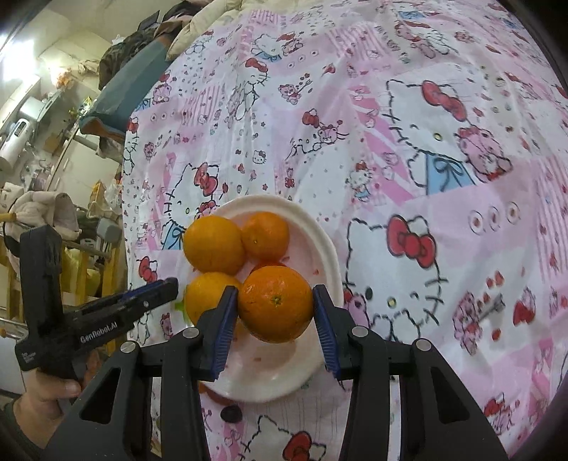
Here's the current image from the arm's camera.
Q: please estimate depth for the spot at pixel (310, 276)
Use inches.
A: 7.1 inches.
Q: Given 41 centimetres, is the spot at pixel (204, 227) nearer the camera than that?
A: Yep.
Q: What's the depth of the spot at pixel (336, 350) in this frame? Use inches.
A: 2.7 inches.
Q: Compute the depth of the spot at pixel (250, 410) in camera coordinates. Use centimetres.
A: 17.1 centimetres.
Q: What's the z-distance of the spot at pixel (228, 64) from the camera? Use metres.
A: 0.339 metres.
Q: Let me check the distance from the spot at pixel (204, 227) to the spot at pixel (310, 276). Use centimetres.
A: 10.4 centimetres.
